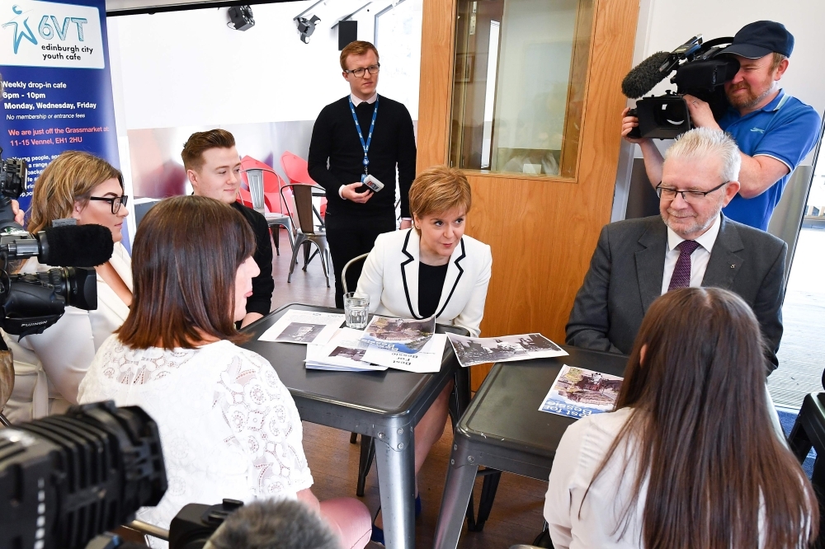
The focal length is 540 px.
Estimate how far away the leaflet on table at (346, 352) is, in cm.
156.0
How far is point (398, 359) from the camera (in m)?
1.551
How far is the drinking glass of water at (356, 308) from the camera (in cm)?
177.7
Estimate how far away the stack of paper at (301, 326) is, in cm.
179.5
